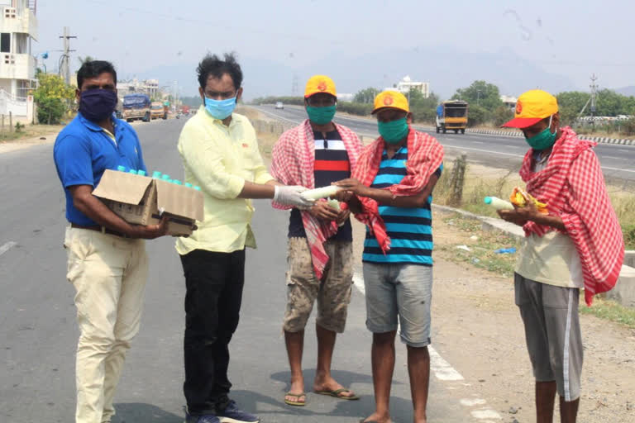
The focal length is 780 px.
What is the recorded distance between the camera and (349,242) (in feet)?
16.3

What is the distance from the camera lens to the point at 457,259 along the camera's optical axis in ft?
33.1

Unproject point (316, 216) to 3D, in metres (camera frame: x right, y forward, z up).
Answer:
(-0.01, 4.69, -0.03)

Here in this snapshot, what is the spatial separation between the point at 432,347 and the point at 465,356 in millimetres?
315

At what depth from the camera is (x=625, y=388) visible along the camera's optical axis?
5250mm

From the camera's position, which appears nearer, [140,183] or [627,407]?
[140,183]

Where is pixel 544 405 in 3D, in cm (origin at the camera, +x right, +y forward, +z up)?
(123, 421, -105)

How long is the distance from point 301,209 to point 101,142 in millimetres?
1301

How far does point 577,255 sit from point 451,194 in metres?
11.4

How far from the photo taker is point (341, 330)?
199 inches

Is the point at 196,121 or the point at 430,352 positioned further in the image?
the point at 430,352

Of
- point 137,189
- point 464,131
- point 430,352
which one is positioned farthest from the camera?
point 464,131

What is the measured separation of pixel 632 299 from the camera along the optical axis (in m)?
7.98

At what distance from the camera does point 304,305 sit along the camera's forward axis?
493 centimetres

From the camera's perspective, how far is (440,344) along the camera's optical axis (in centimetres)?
627

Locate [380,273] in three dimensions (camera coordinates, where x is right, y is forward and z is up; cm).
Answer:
(36, 444, -35)

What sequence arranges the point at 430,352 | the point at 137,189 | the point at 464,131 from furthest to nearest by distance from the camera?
the point at 464,131, the point at 430,352, the point at 137,189

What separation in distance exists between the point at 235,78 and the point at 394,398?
2.27m

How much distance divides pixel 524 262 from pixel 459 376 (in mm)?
1604

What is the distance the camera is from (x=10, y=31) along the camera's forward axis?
220 ft

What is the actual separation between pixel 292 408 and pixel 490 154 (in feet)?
94.8

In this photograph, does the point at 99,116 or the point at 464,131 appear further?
the point at 464,131

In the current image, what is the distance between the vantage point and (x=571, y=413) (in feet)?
13.0
